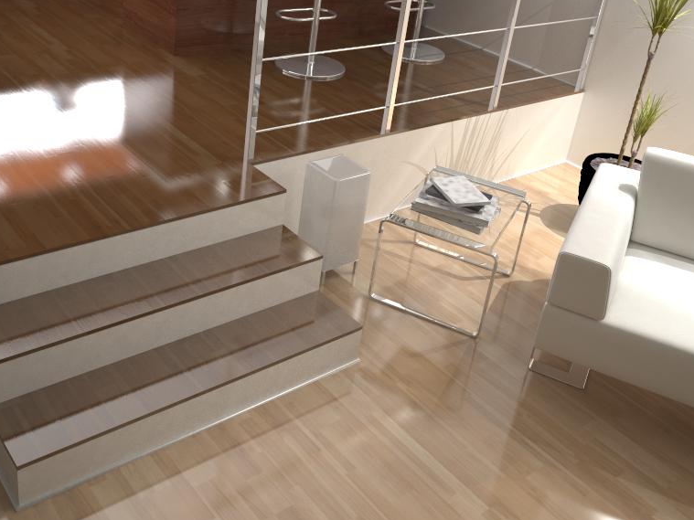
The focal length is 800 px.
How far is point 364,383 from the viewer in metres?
2.83

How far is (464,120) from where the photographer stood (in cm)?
393

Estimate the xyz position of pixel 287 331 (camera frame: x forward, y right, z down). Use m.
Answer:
(2.77, -0.20, 0.24)

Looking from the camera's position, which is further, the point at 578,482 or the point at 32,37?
the point at 32,37

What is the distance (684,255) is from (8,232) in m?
2.40

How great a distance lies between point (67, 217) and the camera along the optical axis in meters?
2.62

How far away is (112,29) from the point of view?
440cm

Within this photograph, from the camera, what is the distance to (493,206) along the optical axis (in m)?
3.09

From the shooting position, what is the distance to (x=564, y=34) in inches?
178

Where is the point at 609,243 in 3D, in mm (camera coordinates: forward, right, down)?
(2693, 862, -59)

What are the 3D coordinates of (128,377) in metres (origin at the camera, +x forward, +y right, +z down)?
(2.46, -0.66, 0.35)

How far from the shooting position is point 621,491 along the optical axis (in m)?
2.58

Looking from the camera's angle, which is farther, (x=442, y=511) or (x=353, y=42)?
(x=353, y=42)

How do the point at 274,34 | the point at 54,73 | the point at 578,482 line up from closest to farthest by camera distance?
the point at 578,482, the point at 54,73, the point at 274,34

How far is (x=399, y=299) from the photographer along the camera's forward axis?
3295mm

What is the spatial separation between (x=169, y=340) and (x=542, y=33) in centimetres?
309

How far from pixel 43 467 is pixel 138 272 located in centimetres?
71

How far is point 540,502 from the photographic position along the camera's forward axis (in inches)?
98.3

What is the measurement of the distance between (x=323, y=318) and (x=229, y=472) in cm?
66

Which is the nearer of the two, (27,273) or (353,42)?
(27,273)

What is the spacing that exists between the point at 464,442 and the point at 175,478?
2.99 ft

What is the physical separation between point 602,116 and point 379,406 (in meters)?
2.55

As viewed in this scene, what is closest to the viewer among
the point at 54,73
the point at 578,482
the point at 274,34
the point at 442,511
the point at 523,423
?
the point at 442,511
